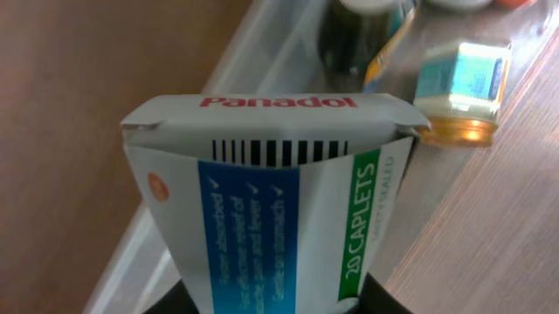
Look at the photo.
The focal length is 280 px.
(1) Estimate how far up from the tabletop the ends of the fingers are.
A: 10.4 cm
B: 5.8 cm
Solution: A: 10.4 cm
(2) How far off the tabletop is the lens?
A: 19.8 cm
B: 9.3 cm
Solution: A: 19.8 cm
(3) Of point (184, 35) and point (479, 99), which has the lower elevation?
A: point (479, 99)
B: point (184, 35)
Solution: B: point (184, 35)
